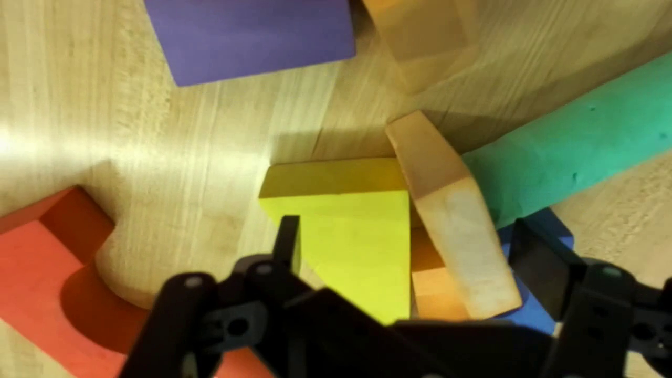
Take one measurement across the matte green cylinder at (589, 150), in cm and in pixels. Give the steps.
Real size: about 3.7 cm
Edges: (567, 104), (603, 179)
Size in the image = sqrt((603 - 567)^2 + (179 - 104)^2) = 83 px
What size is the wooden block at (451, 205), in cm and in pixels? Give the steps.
Real size: about 10.2 cm
Edges: (410, 114), (499, 313)
Size in the image = sqrt((499 - 410)^2 + (313 - 114)^2) = 218 px
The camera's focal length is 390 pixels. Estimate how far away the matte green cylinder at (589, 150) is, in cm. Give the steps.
Distance = focal length * real size / size in the image = 390 * 3.7 / 83 = 17.4 cm
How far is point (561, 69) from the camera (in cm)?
19.4
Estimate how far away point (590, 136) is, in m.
0.160
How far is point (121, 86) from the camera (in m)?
0.199
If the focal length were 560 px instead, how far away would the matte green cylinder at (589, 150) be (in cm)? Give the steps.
Distance = focal length * real size / size in the image = 560 * 3.7 / 83 = 25.0 cm
